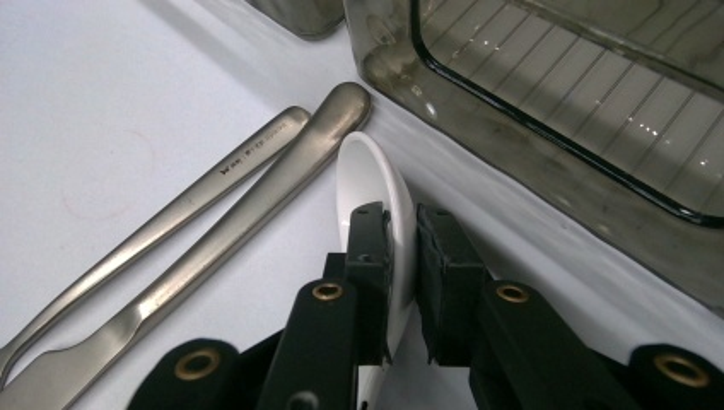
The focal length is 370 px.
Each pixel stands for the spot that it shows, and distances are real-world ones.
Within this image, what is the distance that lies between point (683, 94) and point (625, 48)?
0.025m

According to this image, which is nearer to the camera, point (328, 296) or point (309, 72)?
point (328, 296)

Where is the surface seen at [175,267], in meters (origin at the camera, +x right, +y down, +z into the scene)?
(-0.062, 0.021, 0.123)

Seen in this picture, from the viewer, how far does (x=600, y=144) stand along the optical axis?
12.0cm

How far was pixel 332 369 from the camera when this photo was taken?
0.166ft

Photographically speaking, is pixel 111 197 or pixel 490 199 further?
pixel 111 197

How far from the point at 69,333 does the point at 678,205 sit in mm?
178

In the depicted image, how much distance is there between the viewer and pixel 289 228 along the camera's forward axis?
125mm

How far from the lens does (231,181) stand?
13.2 centimetres

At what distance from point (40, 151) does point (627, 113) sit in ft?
0.737

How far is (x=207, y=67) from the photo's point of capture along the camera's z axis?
156mm

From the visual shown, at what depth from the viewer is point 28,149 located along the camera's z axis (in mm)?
155

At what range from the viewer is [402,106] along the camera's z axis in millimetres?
134

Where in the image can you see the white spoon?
(367,193)

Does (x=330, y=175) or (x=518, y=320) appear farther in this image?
(x=330, y=175)

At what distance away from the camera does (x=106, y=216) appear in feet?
0.451

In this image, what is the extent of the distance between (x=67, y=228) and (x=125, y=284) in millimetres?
37

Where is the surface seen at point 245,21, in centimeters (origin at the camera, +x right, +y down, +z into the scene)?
(-5.1, -8.1, 16.2)
